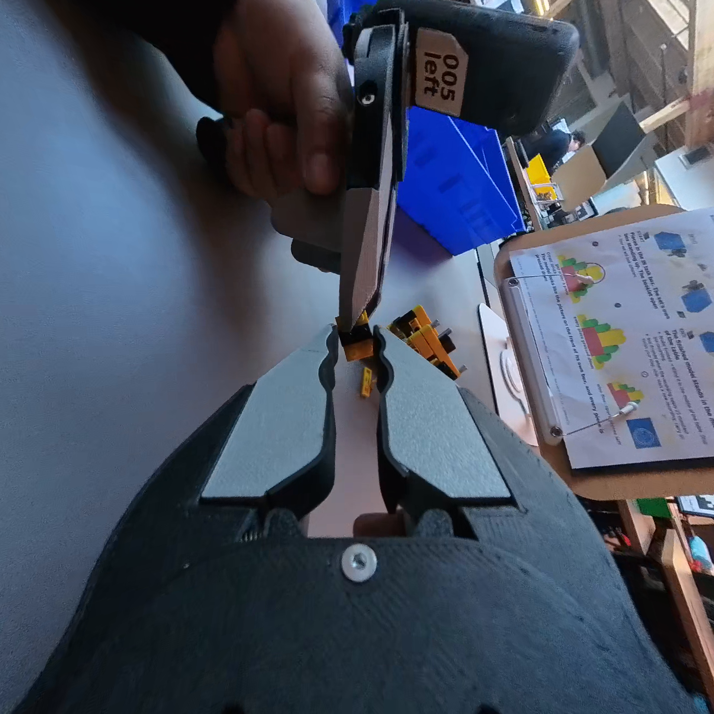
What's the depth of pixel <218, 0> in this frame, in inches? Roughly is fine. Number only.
6
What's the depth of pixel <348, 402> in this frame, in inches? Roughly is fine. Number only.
9
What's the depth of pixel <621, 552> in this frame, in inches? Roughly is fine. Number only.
57
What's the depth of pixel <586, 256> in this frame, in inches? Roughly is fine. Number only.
15
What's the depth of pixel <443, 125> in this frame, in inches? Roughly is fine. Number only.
11
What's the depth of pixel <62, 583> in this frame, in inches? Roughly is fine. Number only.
4
